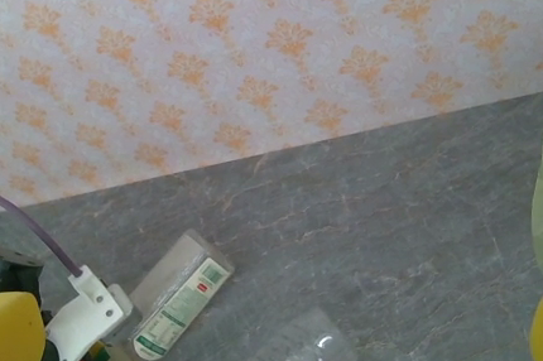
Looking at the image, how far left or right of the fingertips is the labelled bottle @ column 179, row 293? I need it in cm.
11 cm to the left.
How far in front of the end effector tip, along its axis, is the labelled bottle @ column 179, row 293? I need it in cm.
31 cm.
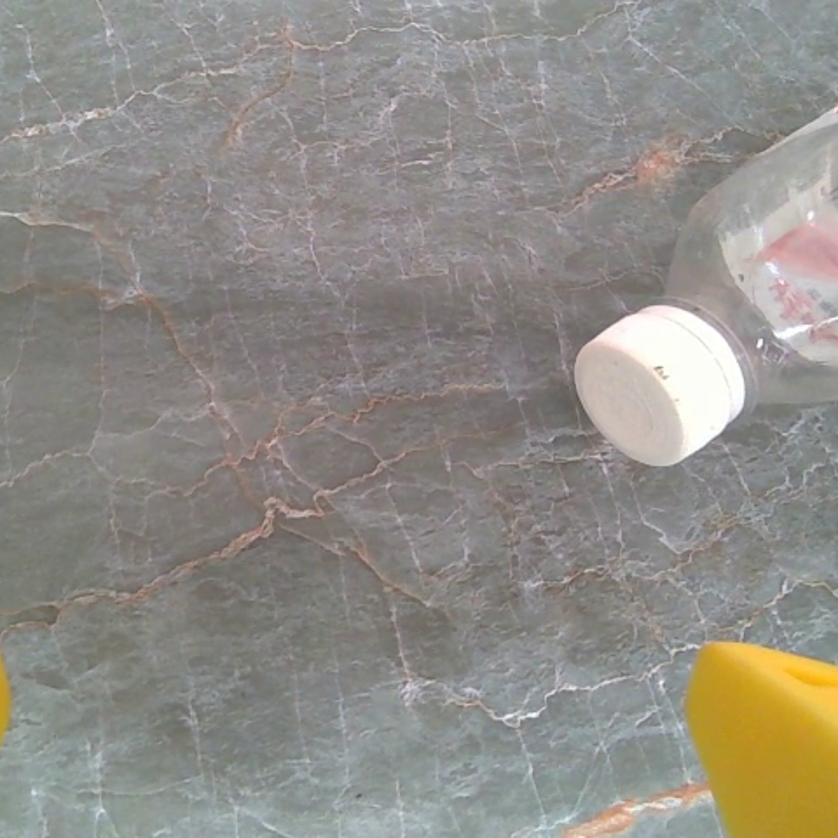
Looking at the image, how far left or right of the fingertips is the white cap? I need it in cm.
6 cm to the right.
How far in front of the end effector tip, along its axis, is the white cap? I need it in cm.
6 cm.
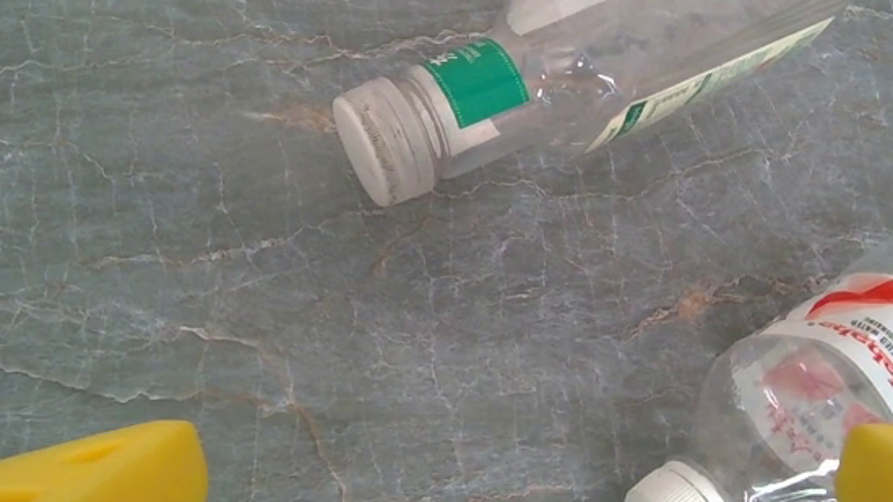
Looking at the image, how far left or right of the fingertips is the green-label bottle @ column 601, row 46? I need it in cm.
3 cm to the right.
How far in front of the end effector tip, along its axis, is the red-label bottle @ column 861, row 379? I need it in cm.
8 cm.
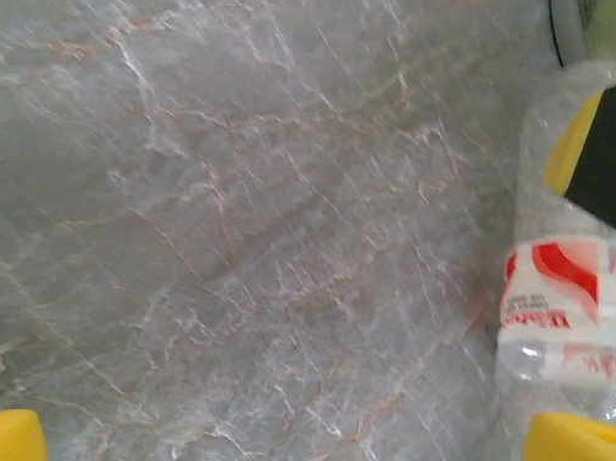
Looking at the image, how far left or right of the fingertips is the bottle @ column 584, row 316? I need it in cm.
12 cm to the right.
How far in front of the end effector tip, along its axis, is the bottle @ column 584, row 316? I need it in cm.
9 cm.
